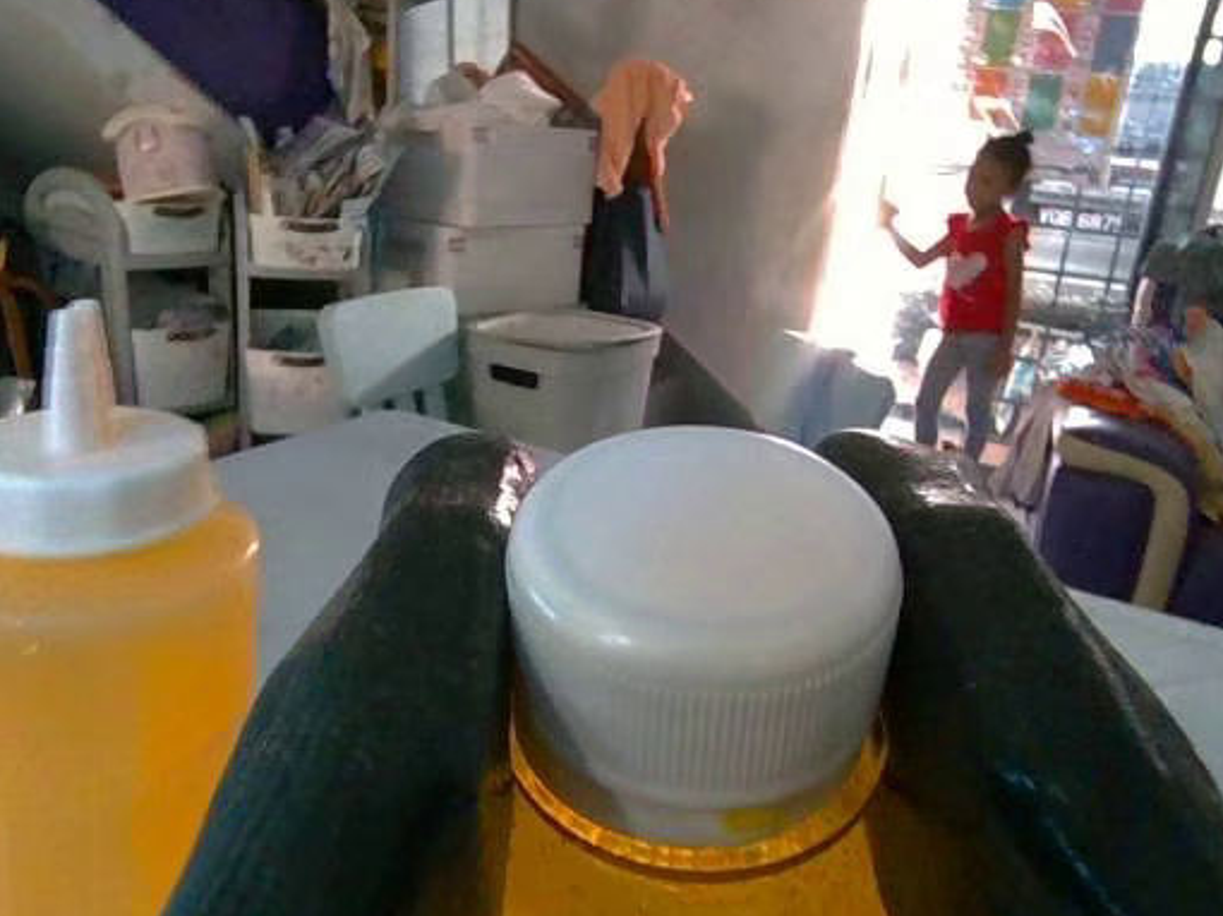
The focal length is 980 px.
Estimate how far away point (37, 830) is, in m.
0.153
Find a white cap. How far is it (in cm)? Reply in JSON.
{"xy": [706, 579], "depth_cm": 6.4}
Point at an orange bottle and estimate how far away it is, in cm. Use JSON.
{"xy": [82, 579], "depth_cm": 14.8}
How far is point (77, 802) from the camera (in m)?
0.152
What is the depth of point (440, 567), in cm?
6.7
